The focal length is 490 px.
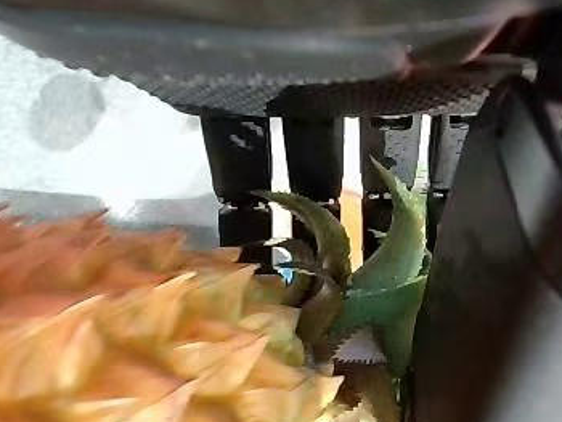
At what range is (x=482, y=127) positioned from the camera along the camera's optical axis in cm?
6.0

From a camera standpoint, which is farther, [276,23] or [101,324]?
[101,324]

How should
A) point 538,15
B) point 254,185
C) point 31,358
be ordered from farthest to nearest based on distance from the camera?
point 254,185 > point 31,358 > point 538,15

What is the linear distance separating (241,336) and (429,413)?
3.6 centimetres

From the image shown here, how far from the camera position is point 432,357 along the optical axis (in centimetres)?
7.5

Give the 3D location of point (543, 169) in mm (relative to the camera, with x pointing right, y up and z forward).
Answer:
(28, 5, 50)

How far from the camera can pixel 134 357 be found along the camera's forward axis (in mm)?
83

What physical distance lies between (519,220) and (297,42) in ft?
0.10

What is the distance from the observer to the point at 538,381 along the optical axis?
0.06 m

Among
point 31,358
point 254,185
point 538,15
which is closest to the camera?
point 538,15

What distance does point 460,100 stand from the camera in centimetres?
8.2

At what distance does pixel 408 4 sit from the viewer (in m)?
0.05

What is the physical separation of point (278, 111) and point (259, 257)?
46mm

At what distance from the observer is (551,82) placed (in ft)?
0.18

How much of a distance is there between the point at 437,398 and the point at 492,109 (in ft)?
0.15

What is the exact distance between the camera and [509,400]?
0.06 metres

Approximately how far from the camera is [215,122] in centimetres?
12.6

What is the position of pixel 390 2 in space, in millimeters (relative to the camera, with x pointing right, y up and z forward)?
(11, 20, 49)

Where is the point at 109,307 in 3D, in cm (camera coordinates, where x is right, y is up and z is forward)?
(-2.8, -1.6, 8.4)

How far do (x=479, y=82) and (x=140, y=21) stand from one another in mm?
47

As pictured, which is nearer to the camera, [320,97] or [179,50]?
[179,50]

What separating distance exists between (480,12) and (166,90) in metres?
0.05
